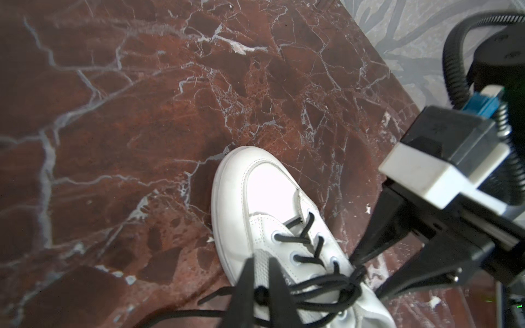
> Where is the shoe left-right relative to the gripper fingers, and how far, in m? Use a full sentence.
The off-center distance of the shoe from the gripper centerline is 0.006 meters right.
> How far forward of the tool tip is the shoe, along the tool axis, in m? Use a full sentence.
Ignoring sideways offset, the shoe is ahead of the fingertips along the gripper's axis by 0.048 meters.
